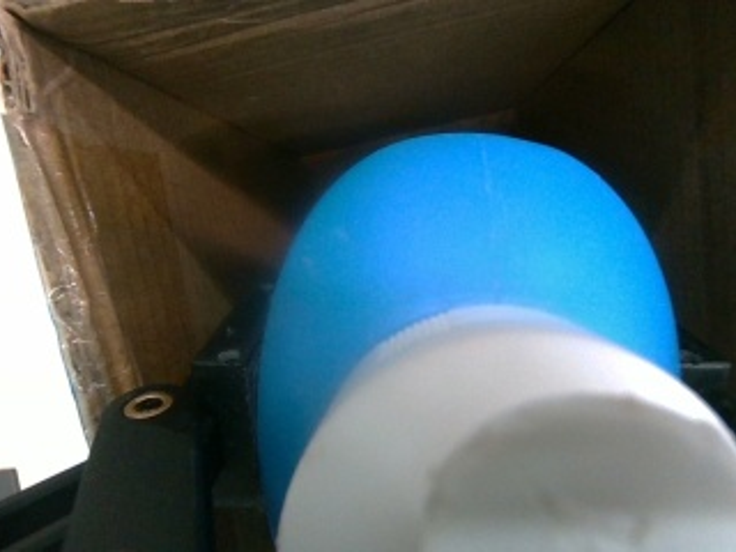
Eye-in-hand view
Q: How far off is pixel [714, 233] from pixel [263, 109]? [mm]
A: approx 94 mm
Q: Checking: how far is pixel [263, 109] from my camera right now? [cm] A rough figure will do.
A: 11 cm from the camera.
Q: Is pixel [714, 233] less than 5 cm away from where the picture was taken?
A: No.
